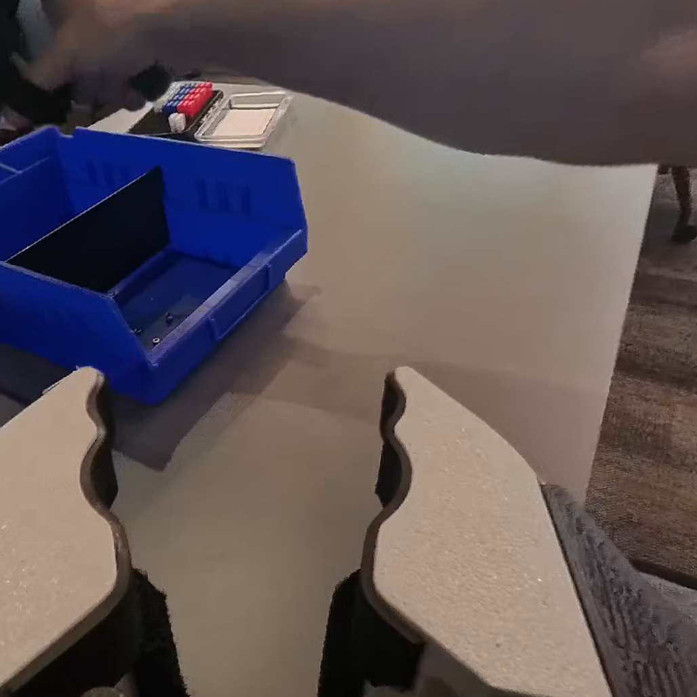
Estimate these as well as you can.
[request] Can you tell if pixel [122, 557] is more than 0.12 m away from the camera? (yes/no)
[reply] No
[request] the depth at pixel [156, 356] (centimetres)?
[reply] 33.7 cm
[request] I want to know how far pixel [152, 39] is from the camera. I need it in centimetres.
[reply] 33.2 cm
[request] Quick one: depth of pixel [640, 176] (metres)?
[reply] 0.652 m
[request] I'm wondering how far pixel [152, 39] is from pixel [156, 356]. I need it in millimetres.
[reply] 187 mm
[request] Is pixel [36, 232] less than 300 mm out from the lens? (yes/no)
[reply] No
